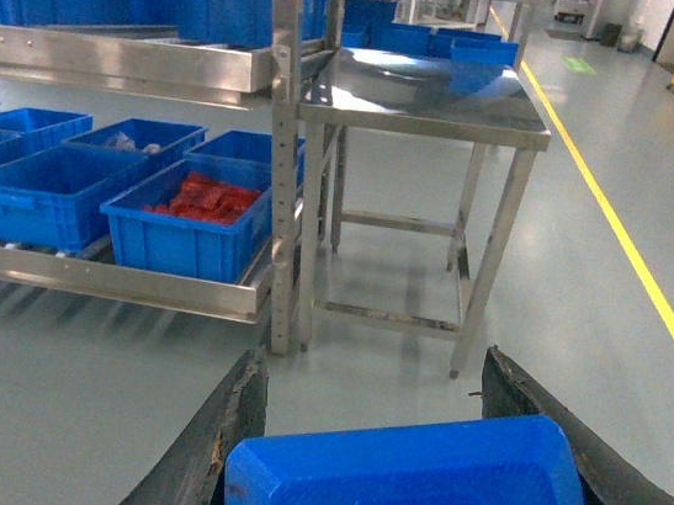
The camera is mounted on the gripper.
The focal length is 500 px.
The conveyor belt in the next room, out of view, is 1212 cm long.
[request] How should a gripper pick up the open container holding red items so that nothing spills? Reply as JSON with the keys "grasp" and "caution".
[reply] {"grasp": "hold it firmly by the rim or opposite sides", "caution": "keep it level and move it slowly"}
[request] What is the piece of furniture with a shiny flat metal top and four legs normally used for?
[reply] Working or resting items on
[request] Calculate the distance from the spot at (99, 276) to the spot at (420, 84). Round it.
[reply] Approximately 1.0 metres.
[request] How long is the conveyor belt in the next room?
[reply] The conveyor belt in the next room is 1212 cm long.
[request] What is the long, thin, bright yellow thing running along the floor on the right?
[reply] A floor marking line
